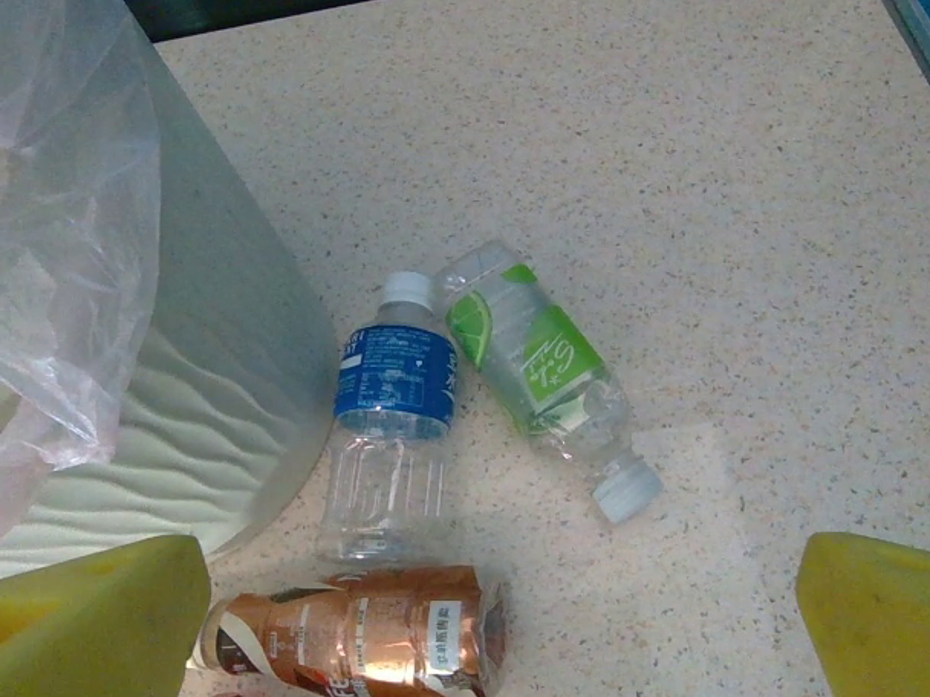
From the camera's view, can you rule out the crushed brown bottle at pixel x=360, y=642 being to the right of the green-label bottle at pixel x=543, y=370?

yes

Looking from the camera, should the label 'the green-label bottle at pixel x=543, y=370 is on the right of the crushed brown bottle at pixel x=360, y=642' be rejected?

no

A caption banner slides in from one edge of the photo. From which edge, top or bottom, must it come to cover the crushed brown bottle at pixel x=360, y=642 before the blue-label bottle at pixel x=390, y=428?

bottom

